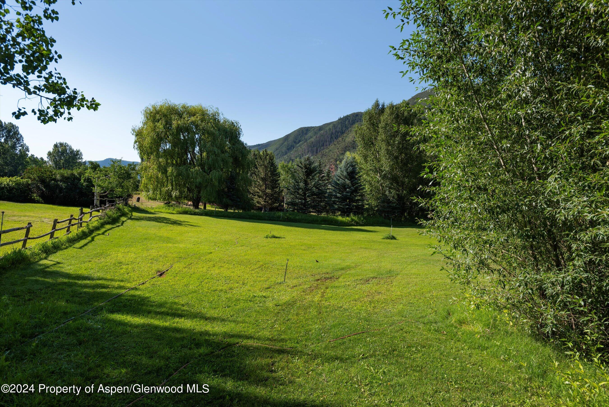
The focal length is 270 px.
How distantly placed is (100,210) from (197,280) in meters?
15.8

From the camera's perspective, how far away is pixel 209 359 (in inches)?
184

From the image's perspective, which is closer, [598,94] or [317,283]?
[598,94]

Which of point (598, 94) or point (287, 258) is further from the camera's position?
point (287, 258)

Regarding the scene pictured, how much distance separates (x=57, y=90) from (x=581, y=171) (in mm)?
9869

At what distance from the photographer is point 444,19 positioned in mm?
5750

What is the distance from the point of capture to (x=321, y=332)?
6.00 meters

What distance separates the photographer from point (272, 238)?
62.3ft

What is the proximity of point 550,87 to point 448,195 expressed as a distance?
2.45 meters

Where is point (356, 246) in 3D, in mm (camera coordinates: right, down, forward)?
(3531, 2909, 17906)

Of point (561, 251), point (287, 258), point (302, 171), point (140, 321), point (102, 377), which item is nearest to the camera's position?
point (102, 377)

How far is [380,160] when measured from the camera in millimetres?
40031

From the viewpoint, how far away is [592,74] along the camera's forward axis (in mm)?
4223

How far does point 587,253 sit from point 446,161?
2.61m

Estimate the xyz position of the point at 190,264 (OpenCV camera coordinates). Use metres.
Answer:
(-4.71, 2.53, 11.02)

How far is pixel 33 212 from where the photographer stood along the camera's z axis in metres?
22.4

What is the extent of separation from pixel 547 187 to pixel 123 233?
19.5 m

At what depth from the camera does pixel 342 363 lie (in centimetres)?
488

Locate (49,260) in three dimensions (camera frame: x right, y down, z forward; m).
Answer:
(-9.41, 2.10, 9.83)

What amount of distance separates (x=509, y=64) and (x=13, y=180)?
46.2 m

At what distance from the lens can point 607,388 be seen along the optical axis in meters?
3.79

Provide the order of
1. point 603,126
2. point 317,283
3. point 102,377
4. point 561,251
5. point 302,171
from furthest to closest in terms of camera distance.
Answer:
point 302,171, point 317,283, point 561,251, point 102,377, point 603,126

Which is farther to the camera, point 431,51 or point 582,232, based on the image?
point 431,51
